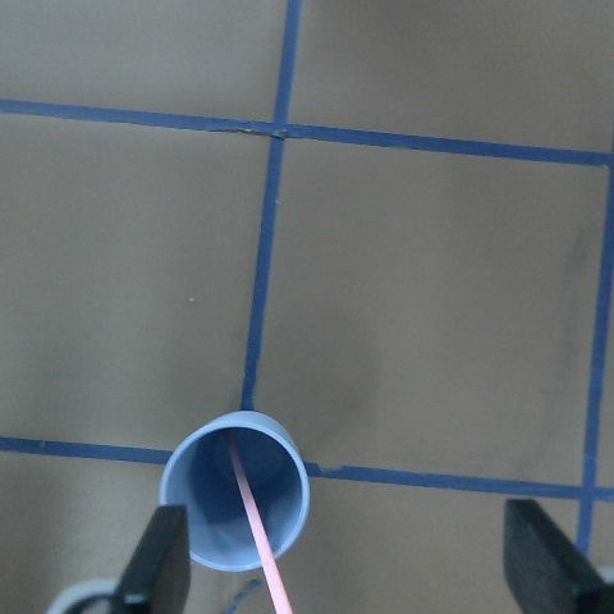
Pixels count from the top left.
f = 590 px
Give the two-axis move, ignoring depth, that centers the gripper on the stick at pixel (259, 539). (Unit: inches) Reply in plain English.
For the TCP to aim directly at the stick at pixel (259, 539), the required in-plane correction is 1.3 inches left and 3.4 inches down.
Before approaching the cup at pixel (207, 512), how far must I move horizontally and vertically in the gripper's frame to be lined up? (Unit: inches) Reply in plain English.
To center the cup at pixel (207, 512) on the tool axis, the gripper moves 2.7 inches left and 3.6 inches down.
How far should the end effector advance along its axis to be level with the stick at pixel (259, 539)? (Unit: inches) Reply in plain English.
Measured along the approach axis, the fingertips are short of the stick at pixel (259, 539) by 6.0 inches.
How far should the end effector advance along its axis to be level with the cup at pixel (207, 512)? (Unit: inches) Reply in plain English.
The forward offset of the cup at pixel (207, 512) from the gripper's fingertips along the gripper's pointing direction is 7.7 inches.
